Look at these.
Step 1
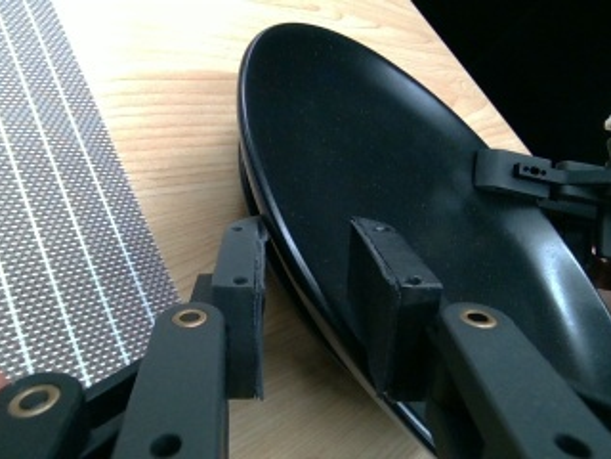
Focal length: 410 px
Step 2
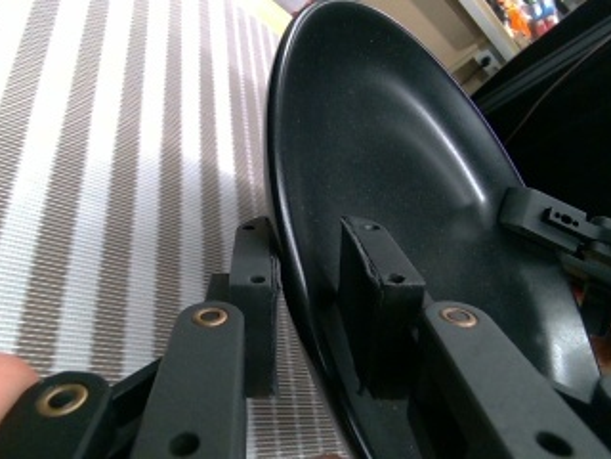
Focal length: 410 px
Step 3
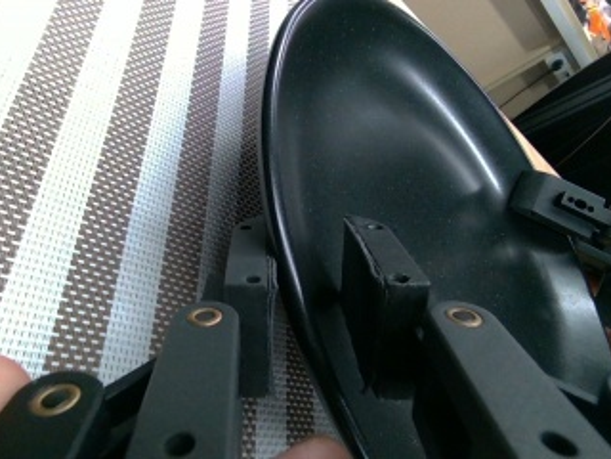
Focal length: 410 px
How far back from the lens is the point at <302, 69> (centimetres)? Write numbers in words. Fifteen centimetres.
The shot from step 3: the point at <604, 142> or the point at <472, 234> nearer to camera The point at <472, 234>.
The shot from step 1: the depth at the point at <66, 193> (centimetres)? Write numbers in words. Fourteen centimetres.
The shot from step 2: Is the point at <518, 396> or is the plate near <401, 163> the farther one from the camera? The plate near <401, 163>.
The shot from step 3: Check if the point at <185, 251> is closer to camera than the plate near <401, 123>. Yes.
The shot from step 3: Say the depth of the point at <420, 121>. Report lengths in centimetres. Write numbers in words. Twenty-one centimetres.
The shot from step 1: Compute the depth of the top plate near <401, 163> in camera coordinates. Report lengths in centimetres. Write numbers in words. Twenty-three centimetres.
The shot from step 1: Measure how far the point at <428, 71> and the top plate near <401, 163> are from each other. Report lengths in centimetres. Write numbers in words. Twenty-seven centimetres.
